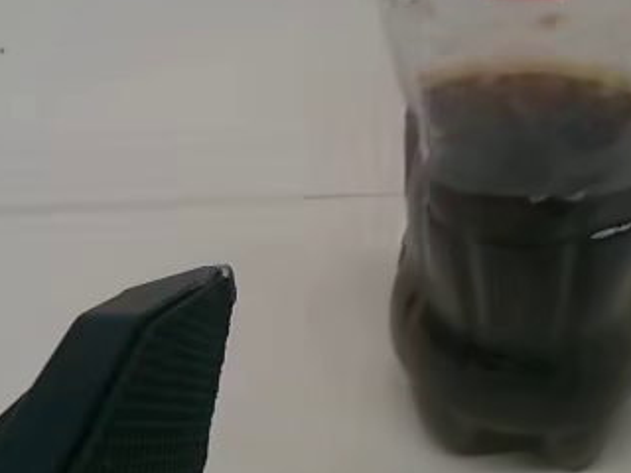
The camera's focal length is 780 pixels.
Pixel (150, 332) appears at a camera distance of 79 millimetres.
Relative to the camera, pixel (539, 357) sits at a depth of 153 millimetres.
Depth-wise, of pixel (511, 367) and pixel (472, 440), the nearer is pixel (511, 367).
